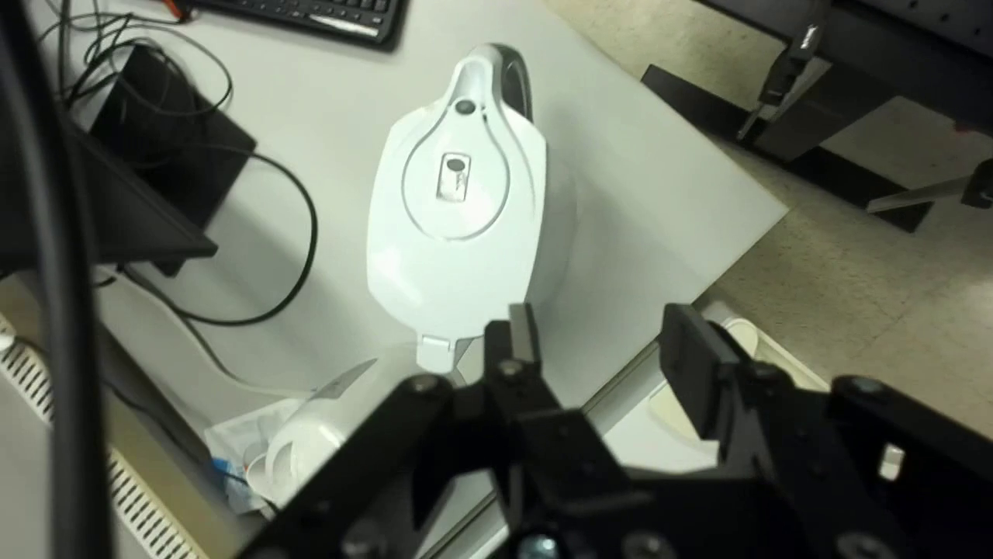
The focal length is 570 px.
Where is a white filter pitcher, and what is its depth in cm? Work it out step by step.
Pixel: (457, 257)
Opposite edges: (367, 278), (547, 147)
Apparent span = sqrt((547 - 367)^2 + (278 - 147)^2) = 223 px
True span: about 18.1 cm
Distance = focal length * true span / apparent span = 570 * 18.1 / 223 = 46.3 cm
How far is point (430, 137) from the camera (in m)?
0.44
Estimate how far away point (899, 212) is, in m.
1.39
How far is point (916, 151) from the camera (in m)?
1.32
